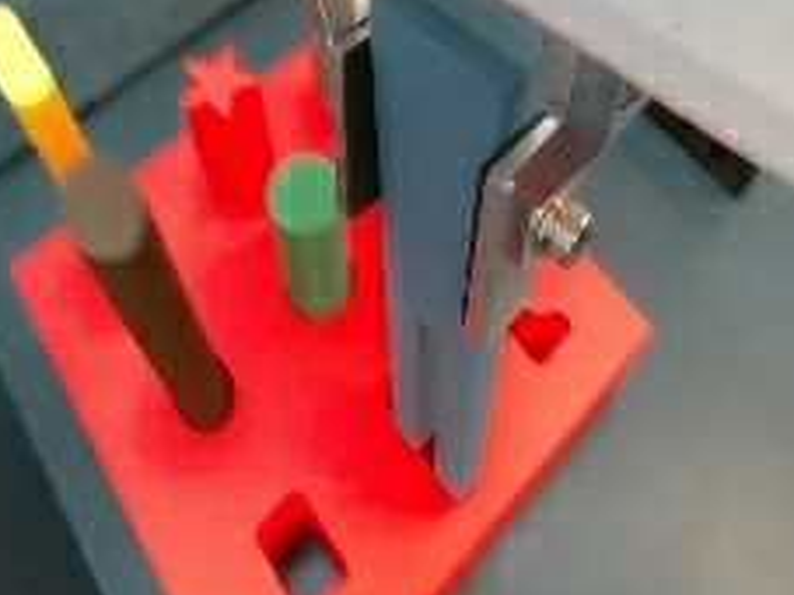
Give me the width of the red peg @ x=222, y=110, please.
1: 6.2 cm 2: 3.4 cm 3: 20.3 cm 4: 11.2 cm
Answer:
2
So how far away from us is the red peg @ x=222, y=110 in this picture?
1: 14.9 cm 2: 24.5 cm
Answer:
2
